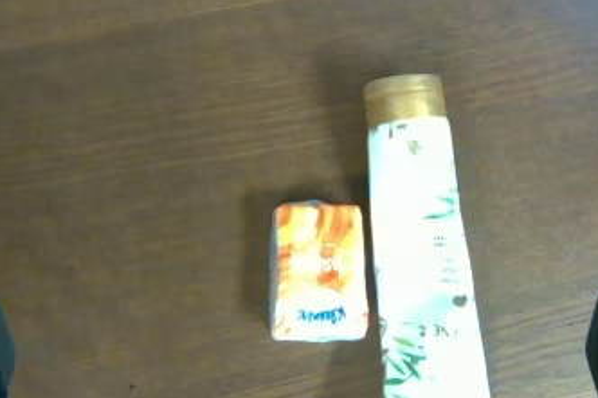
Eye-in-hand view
the small orange packet - width: 5 centimeters.
the small orange packet major axis length: 8 centimeters.
